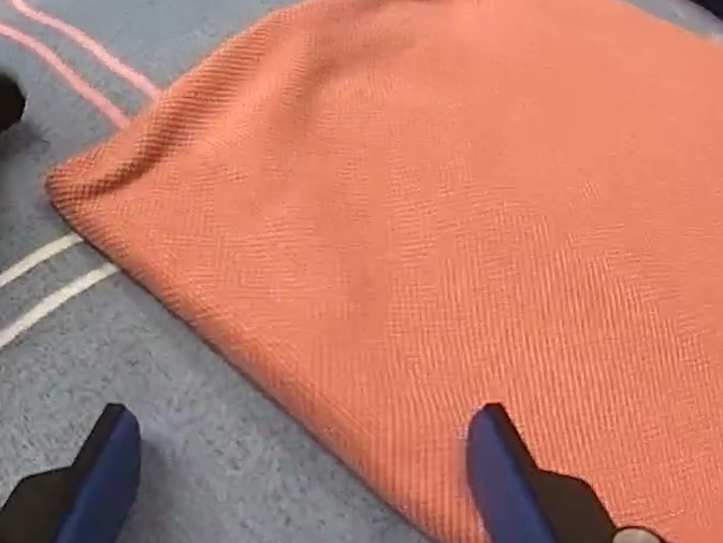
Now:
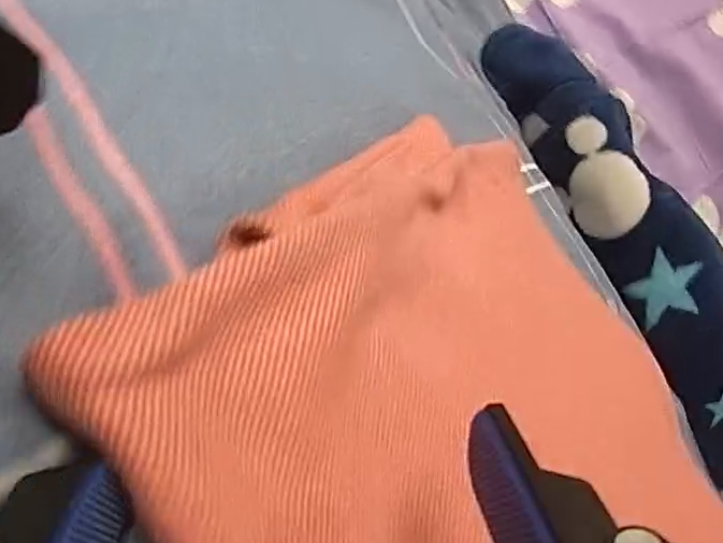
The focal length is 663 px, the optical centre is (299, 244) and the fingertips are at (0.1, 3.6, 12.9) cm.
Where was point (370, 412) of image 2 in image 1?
[352, 146]
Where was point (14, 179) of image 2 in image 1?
[41, 98]
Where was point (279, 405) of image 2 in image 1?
[237, 158]
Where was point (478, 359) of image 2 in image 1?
[504, 95]
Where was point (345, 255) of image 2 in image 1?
[286, 43]
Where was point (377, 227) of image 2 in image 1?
[324, 17]
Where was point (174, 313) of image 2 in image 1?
[145, 127]
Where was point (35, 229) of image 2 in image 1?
[58, 118]
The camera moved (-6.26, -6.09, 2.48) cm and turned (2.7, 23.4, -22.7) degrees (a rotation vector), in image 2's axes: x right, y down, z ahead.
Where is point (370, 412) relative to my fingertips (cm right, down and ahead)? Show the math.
Same point in image 1: (352, 146)
Lens distortion: small
With the camera's turn undone = (352, 146) rotated by (-2.7, -23.4, 22.7) degrees = (111, 148)
Shift in y = 148 − 412 = -264 px
Pixels from centre = 148 − 244 = -96 px
Depth = (focal length × move down − pixels from centre × move ahead) ÷ shift = (663 × (-6.09) − (-96) × 2.48) ÷ (-264) = (-4037.67 − (-238.08)) ÷ (-264) = -3799.59 ÷ (-264) = 14.4 cm
Right of the camera = (x − centre x) × depth ÷ focal length = (370 − 299) × 14.4 ÷ 663 = 1.5 cm
Down from the camera = (y − centre y) × depth ÷ focal length = (412 − 244) × 14.4 ÷ 663 = 3.6 cm
Offset = (right, down, depth) − fingertips = (1.5, 3.6, 14.4) − (0.1, 3.6, 12.9) = (1.4, 0.0, 1.5) cm
Would closing now pinch that exact spot? maybe
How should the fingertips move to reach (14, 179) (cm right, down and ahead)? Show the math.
Same point in image 1: (41, 98)
Lens distortion: too large to triangulate
Depth by eye ≈ 11.3 cm
Right of the camera ≈ -5.2 cm
Down from the camera ≈ -1.2 cm
Offset = (right, down, depth) − fingertips = (-5.2, -1.2, 11.3) − (0.1, 3.6, 12.9) = (-5.3, -4.8, -1.6) cm
Would closing now pinch that exact spot? no
